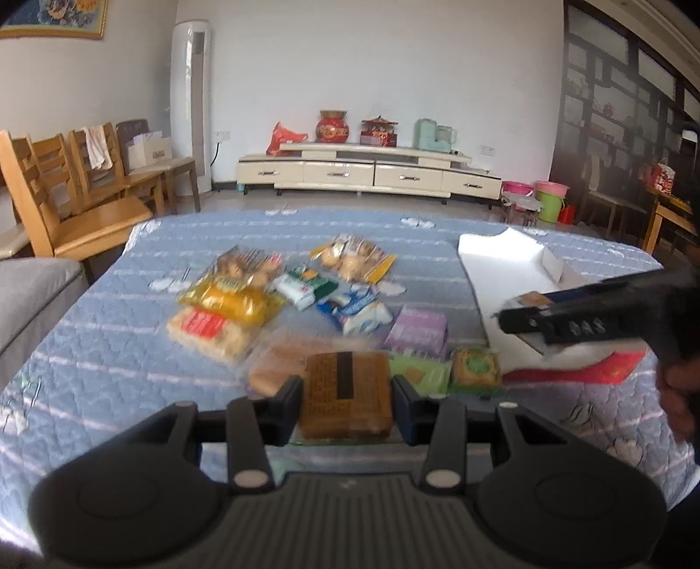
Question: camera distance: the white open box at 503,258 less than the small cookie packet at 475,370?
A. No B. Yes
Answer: A

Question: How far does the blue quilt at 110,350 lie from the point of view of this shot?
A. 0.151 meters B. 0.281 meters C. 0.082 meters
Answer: B

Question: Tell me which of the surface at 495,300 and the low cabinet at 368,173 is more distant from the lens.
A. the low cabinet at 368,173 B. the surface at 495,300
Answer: A

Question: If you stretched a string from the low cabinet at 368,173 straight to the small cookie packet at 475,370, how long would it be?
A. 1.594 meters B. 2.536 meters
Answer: B

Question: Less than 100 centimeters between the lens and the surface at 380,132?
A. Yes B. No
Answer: B

